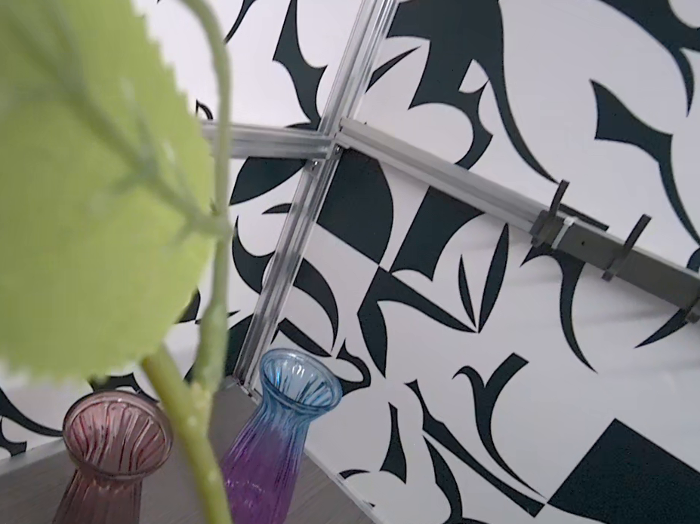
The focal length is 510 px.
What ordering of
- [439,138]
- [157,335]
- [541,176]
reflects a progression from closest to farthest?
[157,335], [541,176], [439,138]

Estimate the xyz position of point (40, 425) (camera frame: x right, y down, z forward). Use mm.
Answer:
(-411, 206, 589)

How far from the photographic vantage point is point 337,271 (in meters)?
0.837

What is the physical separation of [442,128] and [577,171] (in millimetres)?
165

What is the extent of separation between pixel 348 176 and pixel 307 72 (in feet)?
0.533

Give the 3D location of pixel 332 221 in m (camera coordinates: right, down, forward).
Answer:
(-0.035, -0.060, 0.833)

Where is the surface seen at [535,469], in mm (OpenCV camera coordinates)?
(223, 249, 709)

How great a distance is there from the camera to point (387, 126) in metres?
0.776

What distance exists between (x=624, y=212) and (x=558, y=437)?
25.9 centimetres

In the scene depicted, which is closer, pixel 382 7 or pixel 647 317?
pixel 647 317

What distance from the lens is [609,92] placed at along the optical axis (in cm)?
64.4

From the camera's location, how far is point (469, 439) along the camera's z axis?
0.750 m

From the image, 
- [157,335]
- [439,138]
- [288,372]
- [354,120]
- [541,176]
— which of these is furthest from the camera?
[354,120]

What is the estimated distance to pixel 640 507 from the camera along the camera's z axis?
65.7 cm

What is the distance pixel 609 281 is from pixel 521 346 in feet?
0.385

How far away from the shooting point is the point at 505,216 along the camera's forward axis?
678 millimetres

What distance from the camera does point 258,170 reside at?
0.732 m

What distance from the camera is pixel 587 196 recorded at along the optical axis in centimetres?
66.3

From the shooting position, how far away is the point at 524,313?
702 mm

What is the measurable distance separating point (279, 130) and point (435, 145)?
0.211 meters

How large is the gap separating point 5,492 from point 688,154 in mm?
818

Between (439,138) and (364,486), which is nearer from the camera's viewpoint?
(439,138)

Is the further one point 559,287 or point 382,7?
point 382,7
